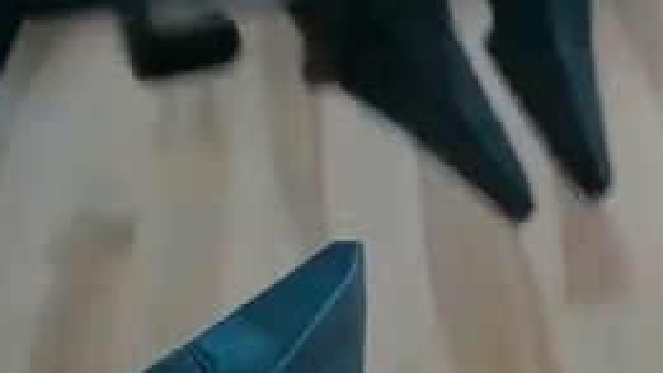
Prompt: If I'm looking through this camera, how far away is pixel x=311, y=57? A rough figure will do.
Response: Pixel x=311, y=57 sits about 24 cm away.

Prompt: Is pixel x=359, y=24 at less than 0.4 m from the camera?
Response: Yes

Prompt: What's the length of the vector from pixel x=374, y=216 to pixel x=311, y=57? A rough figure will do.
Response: I'd say 16 cm.

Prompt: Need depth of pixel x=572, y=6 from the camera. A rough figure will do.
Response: It's 22 cm away.

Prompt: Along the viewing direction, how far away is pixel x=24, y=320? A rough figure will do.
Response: 38 cm, roughly.

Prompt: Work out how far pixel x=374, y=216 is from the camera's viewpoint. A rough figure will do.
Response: Approximately 39 cm.

